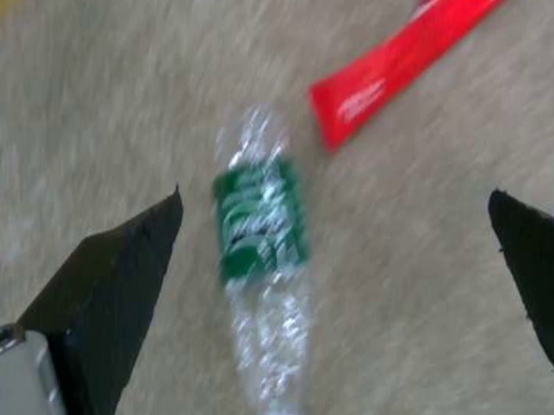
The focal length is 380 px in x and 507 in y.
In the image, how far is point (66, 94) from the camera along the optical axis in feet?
1.10

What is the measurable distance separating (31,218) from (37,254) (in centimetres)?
2.5

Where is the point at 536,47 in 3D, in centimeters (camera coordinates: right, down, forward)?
(18.3, -8.5, 24.9)

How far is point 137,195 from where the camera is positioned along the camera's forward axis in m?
0.30

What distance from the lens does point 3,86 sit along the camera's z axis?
353mm

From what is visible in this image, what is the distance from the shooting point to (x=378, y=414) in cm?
22.3

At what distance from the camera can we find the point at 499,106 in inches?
9.68

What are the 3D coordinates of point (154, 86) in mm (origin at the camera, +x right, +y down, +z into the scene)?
(-99, -74, 317)

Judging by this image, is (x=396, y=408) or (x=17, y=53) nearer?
(x=396, y=408)

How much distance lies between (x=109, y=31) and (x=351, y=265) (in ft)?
0.86

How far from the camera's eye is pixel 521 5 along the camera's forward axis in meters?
0.26

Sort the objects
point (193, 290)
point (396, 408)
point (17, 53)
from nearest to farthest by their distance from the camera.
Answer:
point (396, 408) < point (193, 290) < point (17, 53)

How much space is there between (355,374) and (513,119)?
6.54 inches

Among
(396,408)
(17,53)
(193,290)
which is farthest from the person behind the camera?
(17,53)

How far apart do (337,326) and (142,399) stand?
5.43 inches

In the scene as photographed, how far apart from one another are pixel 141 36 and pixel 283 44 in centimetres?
12.6

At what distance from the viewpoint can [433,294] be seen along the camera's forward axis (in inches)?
9.06

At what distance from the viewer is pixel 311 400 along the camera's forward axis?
23.5cm

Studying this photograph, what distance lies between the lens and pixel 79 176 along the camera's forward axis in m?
0.31

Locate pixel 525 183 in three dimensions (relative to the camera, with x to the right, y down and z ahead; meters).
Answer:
(0.162, -0.012, 0.231)

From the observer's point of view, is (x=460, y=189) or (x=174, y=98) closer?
(x=460, y=189)

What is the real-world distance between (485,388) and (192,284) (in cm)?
19.5

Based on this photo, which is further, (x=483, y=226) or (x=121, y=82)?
(x=121, y=82)
